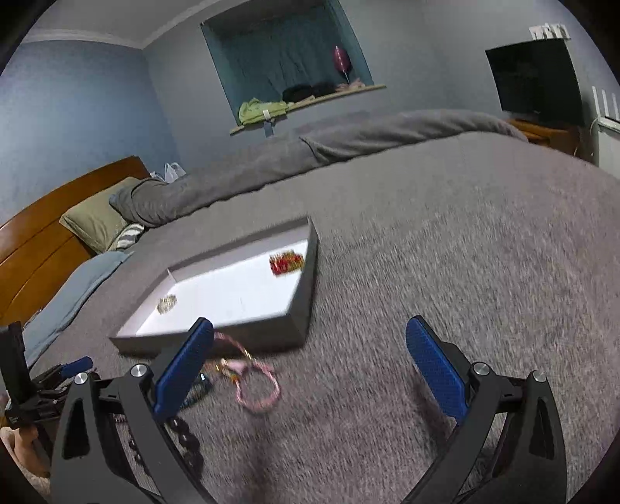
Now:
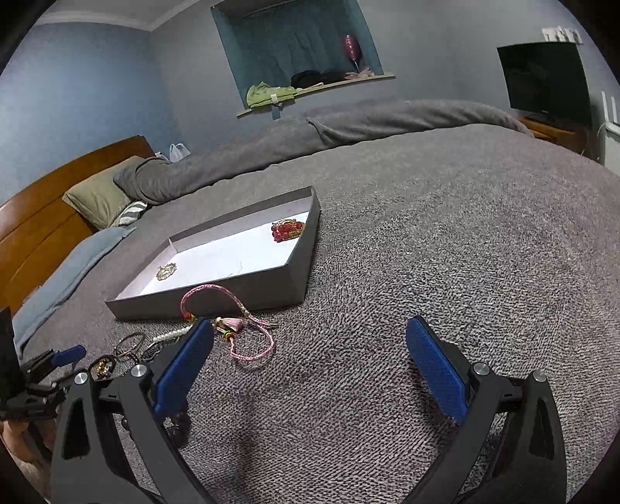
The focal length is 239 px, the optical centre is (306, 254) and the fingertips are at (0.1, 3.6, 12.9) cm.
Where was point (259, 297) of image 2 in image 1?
[261, 340]
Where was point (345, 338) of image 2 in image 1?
[347, 382]
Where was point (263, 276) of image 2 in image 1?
[264, 323]
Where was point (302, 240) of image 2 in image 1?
[301, 281]
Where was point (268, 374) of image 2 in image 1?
[275, 417]
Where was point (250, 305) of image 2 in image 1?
[253, 347]
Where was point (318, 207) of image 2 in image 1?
[315, 238]
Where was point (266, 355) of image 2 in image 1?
[272, 400]
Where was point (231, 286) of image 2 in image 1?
[233, 331]
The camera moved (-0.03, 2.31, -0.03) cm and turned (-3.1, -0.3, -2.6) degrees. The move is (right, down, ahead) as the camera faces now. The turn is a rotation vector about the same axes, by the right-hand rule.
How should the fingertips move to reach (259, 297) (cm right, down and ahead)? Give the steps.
In image 1: (261, 340)
Lens distortion: too large to triangulate
Depth by eye ≈ 17.9 cm
Right of the camera = (x - centre x) * depth / focal length = (259 - 306) * 17.9 / 239 = -3.5 cm
Down from the camera = (y - centre y) * depth / focal length = (297 - 254) * 17.9 / 239 = 3.2 cm
From the fingertips = (right, down, depth) - fingertips = (-3.5, 3.2, 17.9) - (0.1, 3.6, 12.9) = (-3.6, -0.4, 5.0) cm
Is that point where the fingertips would close? no
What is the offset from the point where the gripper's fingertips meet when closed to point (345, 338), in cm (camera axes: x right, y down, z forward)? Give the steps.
In image 1: (347, 382)
Lens distortion: too large to triangulate
Depth by eye ≈ 13.7 cm
Right of the camera ≈ 2.3 cm
Down from the camera ≈ 5.1 cm
From the fingertips = (right, down, depth) - fingertips = (2.3, 5.1, 13.7) - (0.1, 3.6, 12.9) = (2.2, 1.5, 0.8) cm
Is that point where the fingertips would close? maybe
